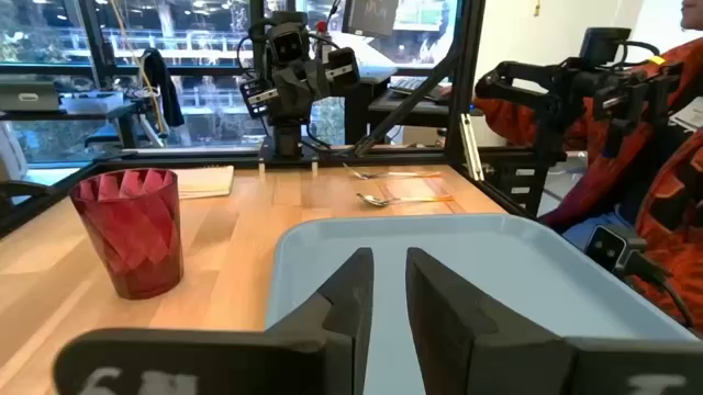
Is it true that the cup is anywhere but the left half of the image?
=> no
Of the two sideways gaps around the cup, is the gap to the left border the larger one?
=> no
